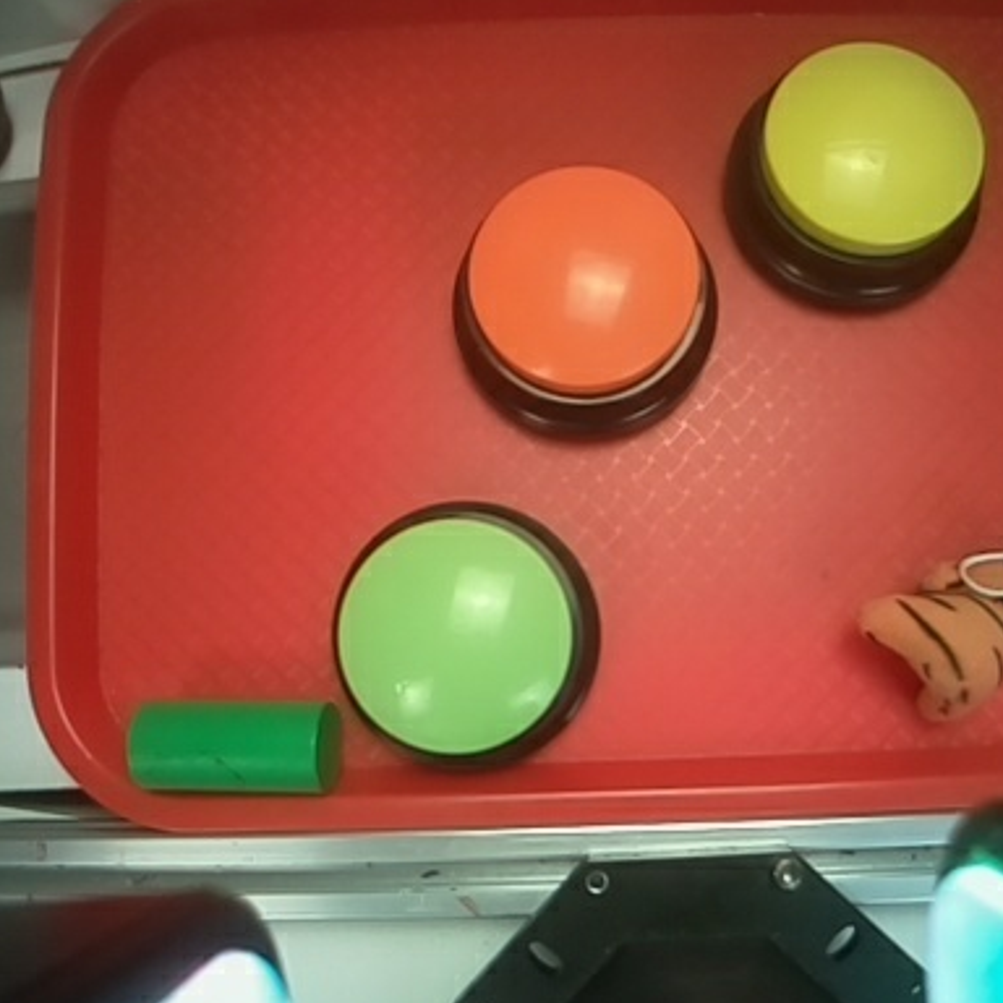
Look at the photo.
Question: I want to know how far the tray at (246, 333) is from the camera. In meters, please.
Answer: 0.292 meters

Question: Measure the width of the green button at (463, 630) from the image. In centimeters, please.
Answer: 7.0 centimeters

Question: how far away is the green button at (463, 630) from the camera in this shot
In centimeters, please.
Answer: 25.4 centimeters

